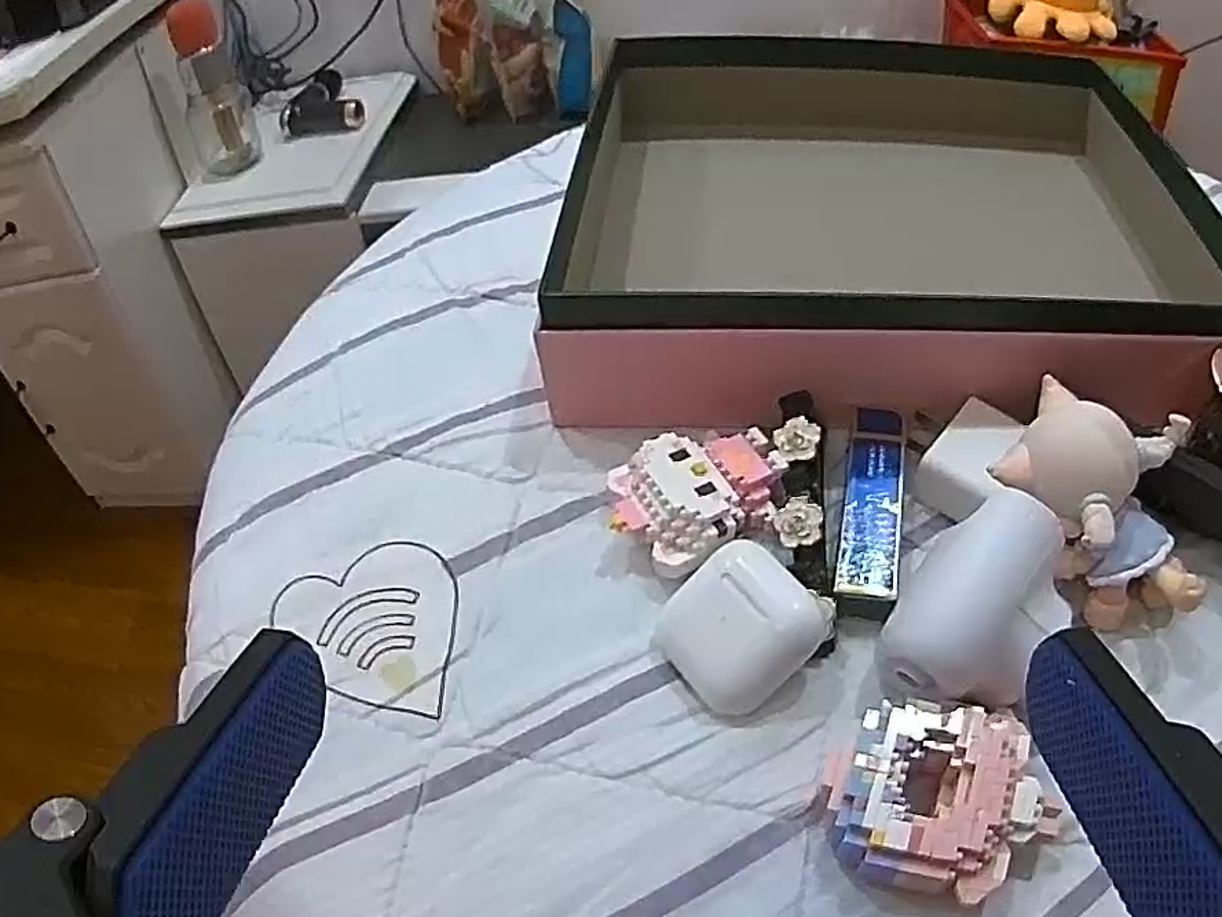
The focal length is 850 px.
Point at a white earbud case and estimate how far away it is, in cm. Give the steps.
Location: (741, 625)
Edge pixels: (687, 687), (790, 572)
Size in the image = sqrt((790 - 687)^2 + (687 - 572)^2) = 154 px
Real size ≈ 4.4 cm
Depth = focal length * real size / size in the image = 850 * 4.4 / 154 = 24.3 cm
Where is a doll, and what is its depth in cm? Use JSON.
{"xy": [1102, 506], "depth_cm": 22.5}
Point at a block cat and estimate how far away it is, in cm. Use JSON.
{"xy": [697, 492], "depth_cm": 26.6}
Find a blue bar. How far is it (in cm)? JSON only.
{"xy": [871, 512], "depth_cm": 26.9}
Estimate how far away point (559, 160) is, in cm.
46.4
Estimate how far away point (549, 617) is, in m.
0.258
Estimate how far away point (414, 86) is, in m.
1.272
